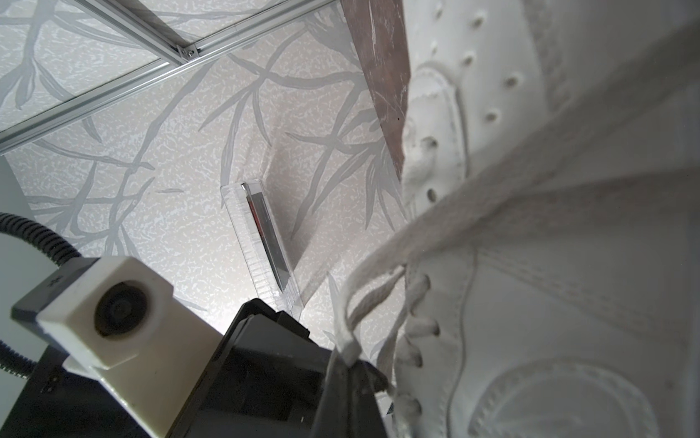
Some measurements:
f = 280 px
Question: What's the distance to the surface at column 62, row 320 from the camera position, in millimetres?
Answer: approximately 97 millimetres

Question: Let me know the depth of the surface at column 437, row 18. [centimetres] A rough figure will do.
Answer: approximately 7 centimetres

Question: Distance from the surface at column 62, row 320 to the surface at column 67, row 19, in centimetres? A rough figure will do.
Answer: approximately 63 centimetres

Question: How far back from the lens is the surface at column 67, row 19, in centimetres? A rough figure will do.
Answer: approximately 46 centimetres

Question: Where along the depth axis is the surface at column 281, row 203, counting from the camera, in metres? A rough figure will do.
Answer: approximately 0.73 metres

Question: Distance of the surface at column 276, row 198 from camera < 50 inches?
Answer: yes

